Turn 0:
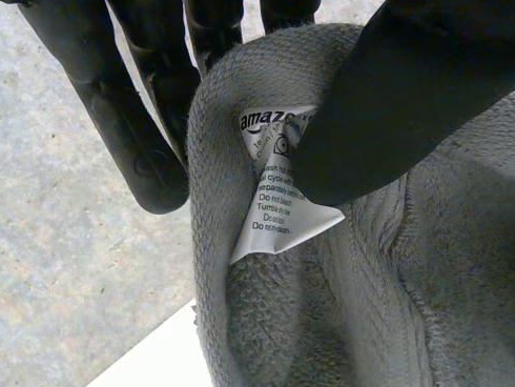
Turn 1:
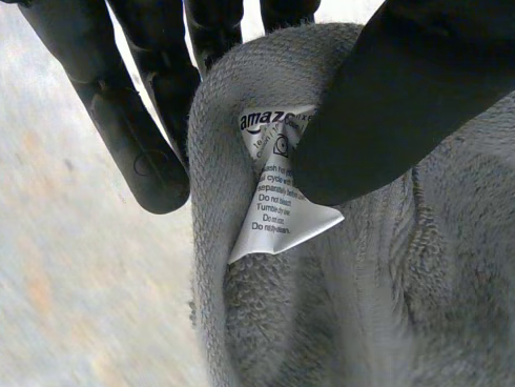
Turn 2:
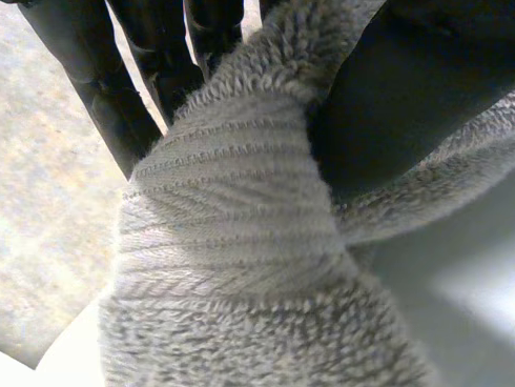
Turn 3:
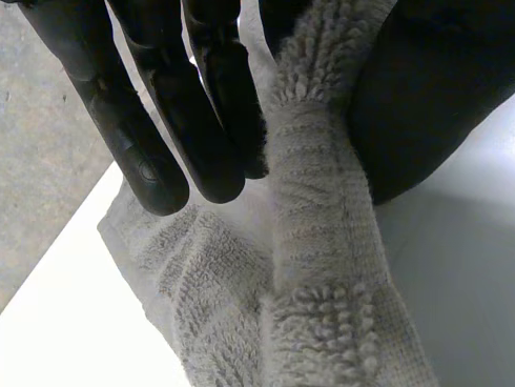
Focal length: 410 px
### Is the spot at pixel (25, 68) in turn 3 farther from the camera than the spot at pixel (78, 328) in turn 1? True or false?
True.

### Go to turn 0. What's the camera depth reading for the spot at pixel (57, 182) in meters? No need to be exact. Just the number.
0.58

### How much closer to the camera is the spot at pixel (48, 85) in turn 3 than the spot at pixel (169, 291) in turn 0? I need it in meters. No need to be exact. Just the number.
0.09

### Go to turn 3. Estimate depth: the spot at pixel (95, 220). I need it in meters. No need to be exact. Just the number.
0.51

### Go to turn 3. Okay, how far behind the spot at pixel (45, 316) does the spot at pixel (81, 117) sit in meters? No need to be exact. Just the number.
0.15

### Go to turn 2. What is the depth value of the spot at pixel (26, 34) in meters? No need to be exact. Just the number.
0.56

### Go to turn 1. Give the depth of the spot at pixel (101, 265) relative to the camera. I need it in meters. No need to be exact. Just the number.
0.51

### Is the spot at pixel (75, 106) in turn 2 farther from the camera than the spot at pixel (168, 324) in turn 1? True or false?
True.

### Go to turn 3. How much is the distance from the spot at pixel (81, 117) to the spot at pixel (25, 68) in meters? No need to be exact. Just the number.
0.09

